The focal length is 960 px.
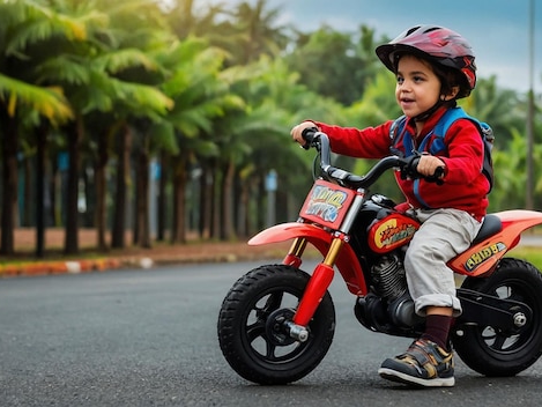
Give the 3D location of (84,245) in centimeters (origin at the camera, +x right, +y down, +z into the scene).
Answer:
(-514, 117, 2663)

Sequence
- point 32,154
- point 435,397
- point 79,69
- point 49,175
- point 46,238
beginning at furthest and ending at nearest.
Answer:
1. point 49,175
2. point 32,154
3. point 46,238
4. point 79,69
5. point 435,397

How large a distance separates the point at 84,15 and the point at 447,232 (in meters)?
15.2

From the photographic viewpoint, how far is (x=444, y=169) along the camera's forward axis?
13.1 ft

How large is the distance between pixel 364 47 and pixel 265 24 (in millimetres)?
7913

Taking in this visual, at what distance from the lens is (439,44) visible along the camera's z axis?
167 inches

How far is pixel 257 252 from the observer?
22.7m

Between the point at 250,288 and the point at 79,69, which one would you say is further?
the point at 79,69

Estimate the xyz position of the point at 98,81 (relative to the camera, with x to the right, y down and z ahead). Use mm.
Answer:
(-3372, -2388, 18875)

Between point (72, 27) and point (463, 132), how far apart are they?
13.6 m

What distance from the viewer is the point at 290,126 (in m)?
32.6

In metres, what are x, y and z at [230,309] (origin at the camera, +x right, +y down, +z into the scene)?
(-0.17, 0.45, 4.12)

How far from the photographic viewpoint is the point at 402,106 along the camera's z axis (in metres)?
4.38

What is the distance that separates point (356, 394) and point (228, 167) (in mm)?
30238

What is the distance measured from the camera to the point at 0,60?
1828 centimetres

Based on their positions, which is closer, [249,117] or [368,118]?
[249,117]

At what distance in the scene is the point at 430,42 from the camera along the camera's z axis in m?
4.24

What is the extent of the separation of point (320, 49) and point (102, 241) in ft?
130

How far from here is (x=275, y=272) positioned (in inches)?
166

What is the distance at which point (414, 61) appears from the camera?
14.3 feet

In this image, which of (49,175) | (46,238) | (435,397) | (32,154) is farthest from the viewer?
(49,175)

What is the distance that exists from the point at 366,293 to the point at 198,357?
4.66ft

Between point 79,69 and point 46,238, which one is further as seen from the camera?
point 46,238
